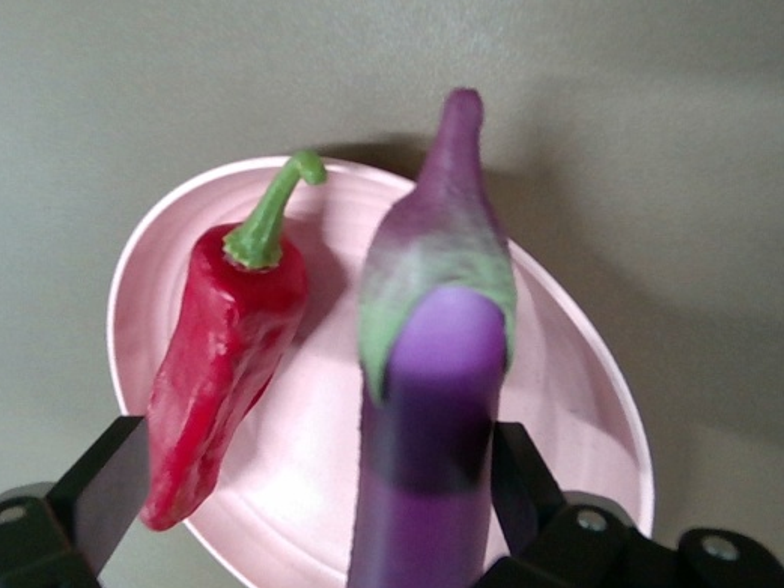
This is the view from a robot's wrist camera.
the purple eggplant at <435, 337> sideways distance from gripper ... 1.0 inches right
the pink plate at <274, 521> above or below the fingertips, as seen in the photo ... below
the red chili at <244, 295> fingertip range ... 2.0 inches
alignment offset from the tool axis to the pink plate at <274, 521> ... 1.0 inches left / 2.7 inches down
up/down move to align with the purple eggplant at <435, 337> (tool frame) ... 1.8 inches up
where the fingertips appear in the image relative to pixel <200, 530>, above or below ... above
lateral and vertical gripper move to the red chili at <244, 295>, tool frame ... 0.9 inches left / 1.7 inches up
